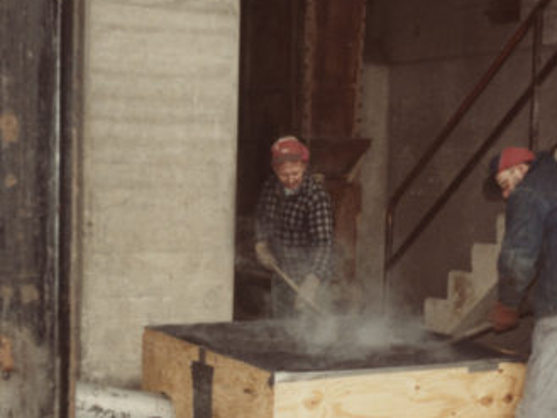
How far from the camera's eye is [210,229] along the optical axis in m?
8.16

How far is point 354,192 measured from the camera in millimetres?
11861

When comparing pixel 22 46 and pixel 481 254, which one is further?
pixel 481 254

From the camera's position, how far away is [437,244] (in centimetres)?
1320

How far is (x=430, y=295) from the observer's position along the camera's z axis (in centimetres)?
1333

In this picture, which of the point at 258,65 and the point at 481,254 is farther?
the point at 258,65

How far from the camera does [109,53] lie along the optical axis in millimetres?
7757

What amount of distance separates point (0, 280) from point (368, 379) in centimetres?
259

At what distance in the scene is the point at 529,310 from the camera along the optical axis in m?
7.46

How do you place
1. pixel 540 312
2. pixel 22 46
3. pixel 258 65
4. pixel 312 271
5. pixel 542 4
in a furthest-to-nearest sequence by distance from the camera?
pixel 258 65, pixel 542 4, pixel 312 271, pixel 540 312, pixel 22 46

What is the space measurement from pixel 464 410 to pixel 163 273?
267 centimetres

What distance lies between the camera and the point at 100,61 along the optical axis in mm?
7727

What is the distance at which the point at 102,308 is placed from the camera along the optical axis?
310 inches

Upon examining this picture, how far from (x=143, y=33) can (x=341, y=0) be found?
4062mm

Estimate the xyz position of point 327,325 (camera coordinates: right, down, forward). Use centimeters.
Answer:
(32, 77, 729)

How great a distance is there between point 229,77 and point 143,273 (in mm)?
1574

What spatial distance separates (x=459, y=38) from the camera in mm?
12880

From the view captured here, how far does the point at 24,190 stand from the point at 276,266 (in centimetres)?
438

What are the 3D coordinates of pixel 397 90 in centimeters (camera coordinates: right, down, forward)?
(144, -144, 1378)

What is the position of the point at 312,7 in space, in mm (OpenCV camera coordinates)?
(336, -2026, 11376)

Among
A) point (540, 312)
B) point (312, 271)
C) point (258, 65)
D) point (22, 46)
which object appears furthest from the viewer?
point (258, 65)

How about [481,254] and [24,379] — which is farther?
[481,254]

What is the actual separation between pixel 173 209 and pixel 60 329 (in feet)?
13.7
